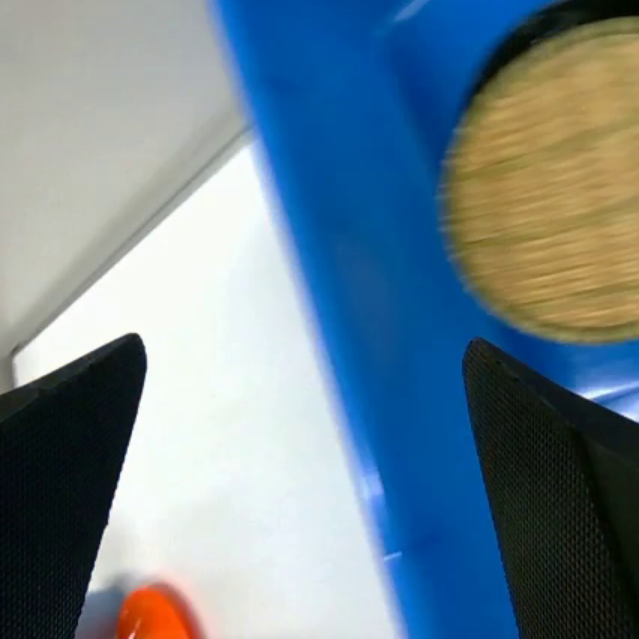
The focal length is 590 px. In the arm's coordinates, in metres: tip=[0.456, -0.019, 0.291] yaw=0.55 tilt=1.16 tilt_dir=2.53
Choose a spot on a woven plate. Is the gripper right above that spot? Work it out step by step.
Woven plate: pixel (617, 177)
Spot straight below the gripper: (624, 350)
Error right in the image ~ 0.010 m
Error up in the image ~ 0.096 m
Image right, in the arm's axes = (cos(yaw), sin(yaw)) = (cos(0.55), sin(0.55)) = (0.853, 0.523)
Image up, in the arm's axes = (-sin(yaw), cos(yaw)) = (-0.523, 0.853)
Move = error right * image right + error up * image up = 0.010 * (0.853, 0.523) + 0.096 * (-0.523, 0.853) = (-0.042, 0.087) m
Goal = tip + move = (0.456, -0.019) + (-0.042, 0.087) = (0.414, 0.068) m
Length of the move = sqrt((-0.042)**2 + 0.087**2) = 0.097 m
Lined up (within 0.02 m)? 0.097 >= 0.02, so no
